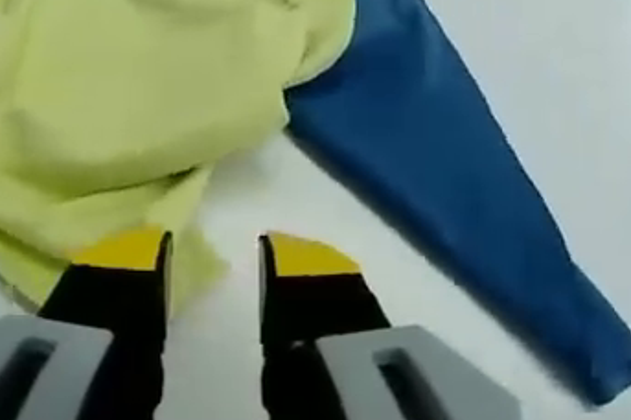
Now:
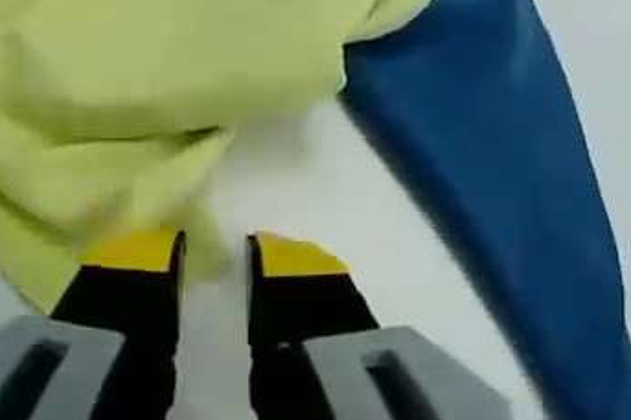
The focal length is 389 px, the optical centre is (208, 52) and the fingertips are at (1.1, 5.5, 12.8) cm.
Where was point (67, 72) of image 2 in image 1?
[69, 141]
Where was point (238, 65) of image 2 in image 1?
[202, 115]
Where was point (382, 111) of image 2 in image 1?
[324, 140]
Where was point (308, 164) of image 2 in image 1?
[271, 188]
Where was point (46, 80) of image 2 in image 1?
[50, 144]
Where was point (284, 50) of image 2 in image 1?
[239, 102]
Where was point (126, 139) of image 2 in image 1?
[122, 187]
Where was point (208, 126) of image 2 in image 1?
[186, 168]
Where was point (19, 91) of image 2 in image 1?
[28, 158]
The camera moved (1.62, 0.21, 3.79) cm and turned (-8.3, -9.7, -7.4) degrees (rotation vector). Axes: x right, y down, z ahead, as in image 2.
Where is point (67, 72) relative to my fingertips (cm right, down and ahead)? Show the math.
Match in image 1: (69, 141)
Lens distortion: small
With the camera's turn undone = (69, 141) rotated by (8.3, 9.7, 7.4) degrees = (135, 67)
Parallax in x = 135 − 67 = 68 px
Pixels from centre = 135 − 208 = -73 px
Depth = (focal length × move right − pixels from centre × move ahead) ÷ parallax = (389 × 1.62 − (-73) × 3.79) ÷ 68 = (630.18 − (-276.67)) ÷ 68 = 906.85 ÷ 68 = 13.3 cm
Right of the camera ≈ -5.1 cm
Down from the camera ≈ 0.7 cm
Offset = (right, down, depth) − fingertips = (-5.1, 0.7, 13.3) − (1.1, 5.5, 12.8) = (-6.2, -4.8, 0.5) cm
Is that point where the fingertips would close? no
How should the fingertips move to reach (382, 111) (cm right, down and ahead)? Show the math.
Match in image 1: (324, 140)
Lens distortion: too large to triangulate
Depth by eye ≈ 14.2 cm
Right of the camera ≈ 6.9 cm
Down from the camera ≈ 2.3 cm
Offset = (right, down, depth) − fingertips = (6.9, 2.3, 14.2) − (1.1, 5.5, 12.8) = (5.8, -3.2, 1.4) cm
Is that point where the fingertips would close? no
